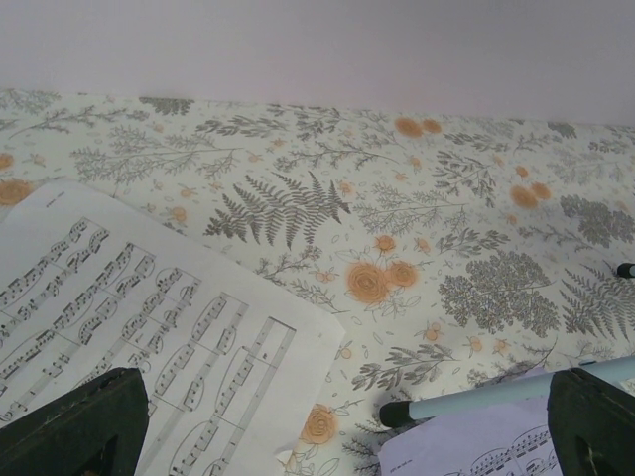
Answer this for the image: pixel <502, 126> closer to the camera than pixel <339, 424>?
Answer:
nope
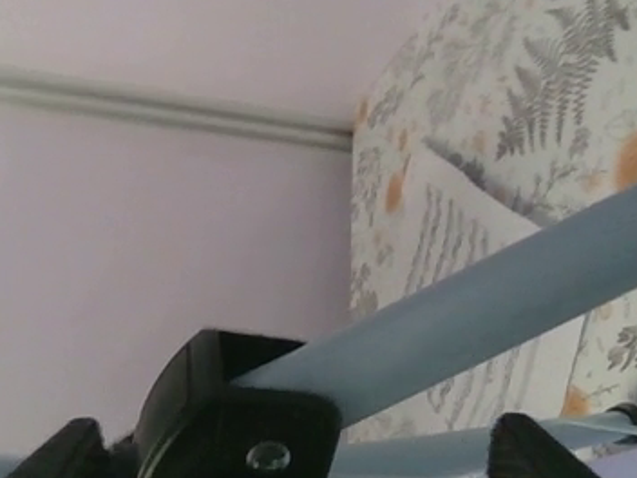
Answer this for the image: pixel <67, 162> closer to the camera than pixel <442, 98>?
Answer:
nope
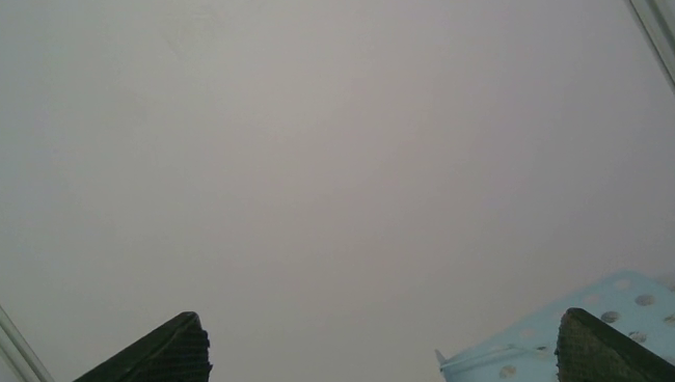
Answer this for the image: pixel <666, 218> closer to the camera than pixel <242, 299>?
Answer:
yep
